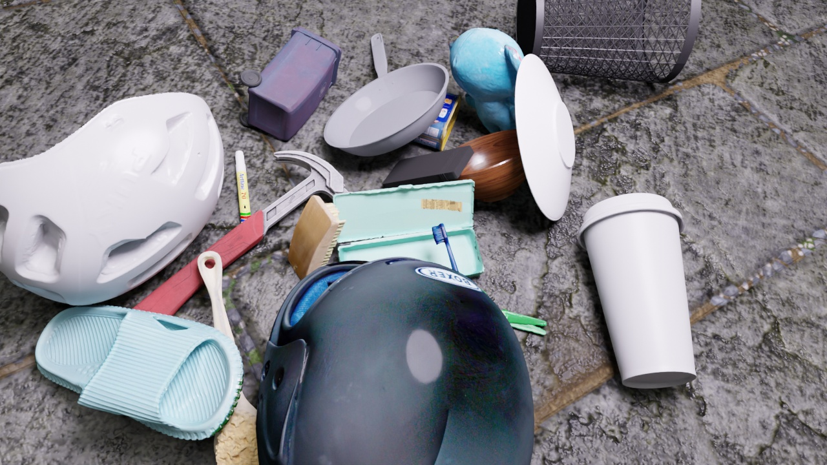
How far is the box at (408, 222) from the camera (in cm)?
76.6
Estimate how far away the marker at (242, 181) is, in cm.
82.2
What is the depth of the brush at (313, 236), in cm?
73.2
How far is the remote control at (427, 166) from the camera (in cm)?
82.4
